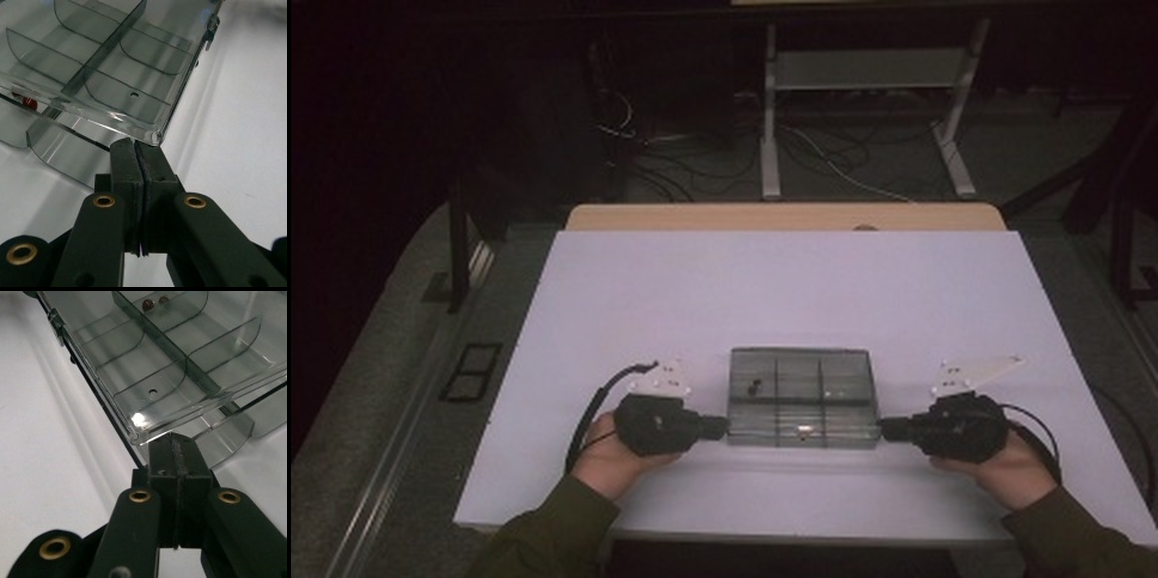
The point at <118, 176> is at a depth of eight centimetres.
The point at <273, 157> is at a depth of twenty centimetres.
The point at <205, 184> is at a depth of seventeen centimetres.
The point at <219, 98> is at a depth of twenty-two centimetres.
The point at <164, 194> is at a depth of eight centimetres.
